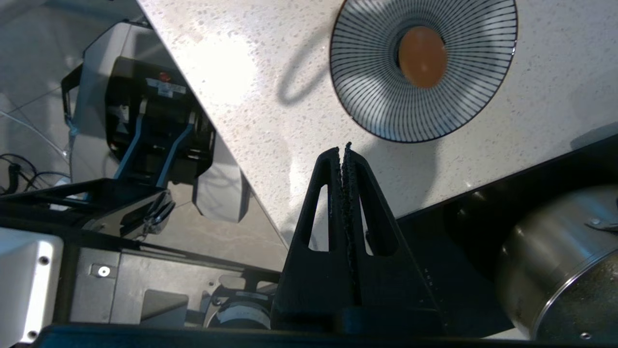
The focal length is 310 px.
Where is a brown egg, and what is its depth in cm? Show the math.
Location: (422, 56)
Opposite edges: (422, 26), (422, 88)
Span in pixels = 88 - 26 = 62 px
Real span ~ 5.6 cm
Distance = focal length * real span / span in pixels = 310 * 5.6 / 62 = 28.0 cm
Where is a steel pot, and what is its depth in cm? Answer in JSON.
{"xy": [560, 270], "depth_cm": 33.5}
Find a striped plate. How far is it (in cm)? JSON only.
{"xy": [382, 96], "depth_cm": 33.6}
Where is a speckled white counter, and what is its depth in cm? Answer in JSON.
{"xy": [251, 82], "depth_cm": 33.9}
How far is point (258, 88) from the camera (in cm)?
34.2
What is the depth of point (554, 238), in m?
0.360
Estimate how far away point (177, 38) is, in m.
0.314
